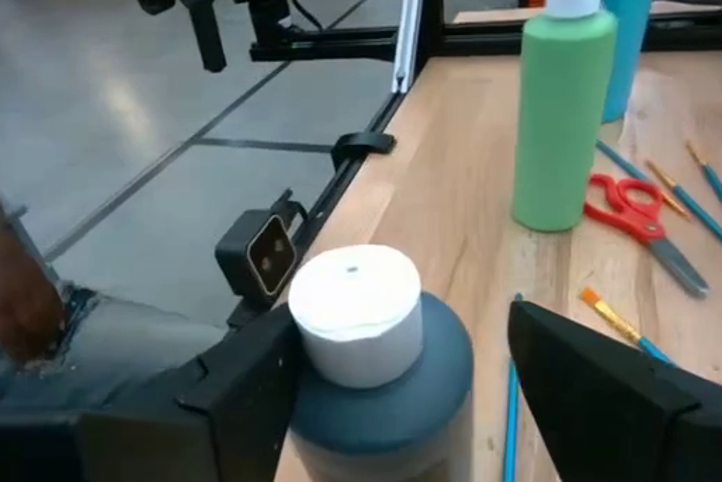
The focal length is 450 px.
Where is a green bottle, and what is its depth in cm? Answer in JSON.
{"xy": [561, 111], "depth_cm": 26.4}
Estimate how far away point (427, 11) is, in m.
0.568
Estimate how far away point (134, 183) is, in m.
2.238
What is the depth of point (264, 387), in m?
0.077
